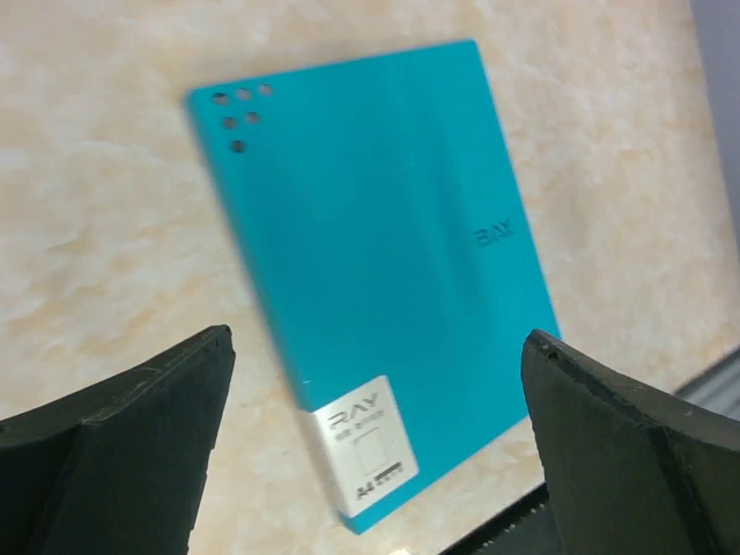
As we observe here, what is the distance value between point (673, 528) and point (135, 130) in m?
0.319

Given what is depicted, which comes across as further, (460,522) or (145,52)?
(460,522)

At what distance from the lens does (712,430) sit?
0.245 feet

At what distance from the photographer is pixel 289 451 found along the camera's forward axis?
13.39 inches

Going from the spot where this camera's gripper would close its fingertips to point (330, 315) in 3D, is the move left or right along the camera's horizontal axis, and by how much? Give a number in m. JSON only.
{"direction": "left", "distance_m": 0.027}

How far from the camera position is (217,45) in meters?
0.321

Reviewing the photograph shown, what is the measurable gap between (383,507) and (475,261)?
0.635ft

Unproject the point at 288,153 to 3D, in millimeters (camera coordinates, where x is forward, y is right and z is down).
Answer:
(321, -52, -80)

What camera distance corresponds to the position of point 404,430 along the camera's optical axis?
0.358 m

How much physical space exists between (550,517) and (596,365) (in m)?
0.400

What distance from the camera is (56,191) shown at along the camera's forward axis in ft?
0.921

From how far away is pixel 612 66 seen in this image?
48.7 cm

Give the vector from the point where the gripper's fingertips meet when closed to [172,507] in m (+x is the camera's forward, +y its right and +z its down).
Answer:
(-0.041, -0.044, 0.031)

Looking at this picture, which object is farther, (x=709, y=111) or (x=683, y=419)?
(x=709, y=111)

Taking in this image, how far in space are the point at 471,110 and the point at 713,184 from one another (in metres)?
0.352

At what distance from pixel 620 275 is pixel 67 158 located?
0.472 metres

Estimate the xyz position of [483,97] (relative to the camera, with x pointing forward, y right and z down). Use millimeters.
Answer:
(403, 92, -145)

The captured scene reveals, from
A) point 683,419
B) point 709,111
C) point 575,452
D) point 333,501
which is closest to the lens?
point 683,419

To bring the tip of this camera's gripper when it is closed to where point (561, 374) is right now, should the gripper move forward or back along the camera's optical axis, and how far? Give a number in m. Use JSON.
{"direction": "back", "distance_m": 0.034}

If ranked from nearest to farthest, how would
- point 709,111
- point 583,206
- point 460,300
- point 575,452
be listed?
point 575,452 < point 460,300 < point 583,206 < point 709,111

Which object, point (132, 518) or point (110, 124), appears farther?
point (110, 124)

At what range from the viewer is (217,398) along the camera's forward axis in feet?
0.451

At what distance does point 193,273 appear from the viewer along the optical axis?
12.32 inches

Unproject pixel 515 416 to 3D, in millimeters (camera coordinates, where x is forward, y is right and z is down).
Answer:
(408, 119, 114)

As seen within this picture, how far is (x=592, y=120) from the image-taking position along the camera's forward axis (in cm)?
47.4

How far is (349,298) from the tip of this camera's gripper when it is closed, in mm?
191

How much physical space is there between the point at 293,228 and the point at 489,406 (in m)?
0.210
